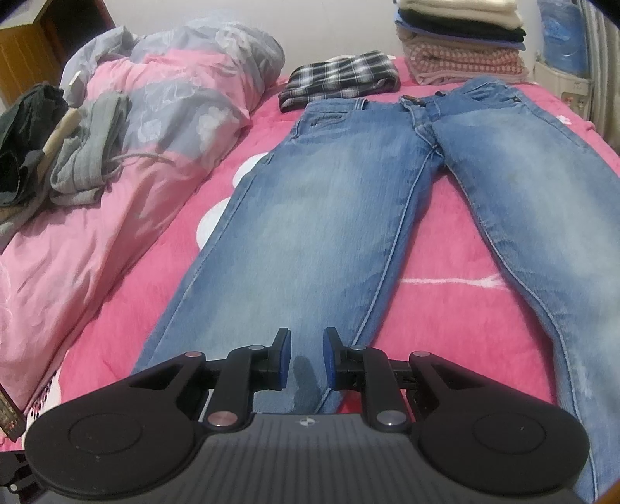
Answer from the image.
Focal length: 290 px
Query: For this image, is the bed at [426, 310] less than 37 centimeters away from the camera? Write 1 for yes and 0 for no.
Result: 1
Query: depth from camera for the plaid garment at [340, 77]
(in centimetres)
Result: Approx. 48.9 centimeters.
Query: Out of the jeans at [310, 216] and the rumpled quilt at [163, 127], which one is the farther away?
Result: The rumpled quilt.
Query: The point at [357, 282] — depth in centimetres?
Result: Approx. 19.5 centimeters.
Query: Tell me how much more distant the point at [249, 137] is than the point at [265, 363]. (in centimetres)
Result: Approx. 35.3 centimeters.
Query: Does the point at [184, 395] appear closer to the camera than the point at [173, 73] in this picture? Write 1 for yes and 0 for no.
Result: 1
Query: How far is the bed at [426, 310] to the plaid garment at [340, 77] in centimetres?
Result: Approx. 51.3 centimeters.
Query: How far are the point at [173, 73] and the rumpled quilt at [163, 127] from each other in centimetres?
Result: Approx. 12.9 centimeters.
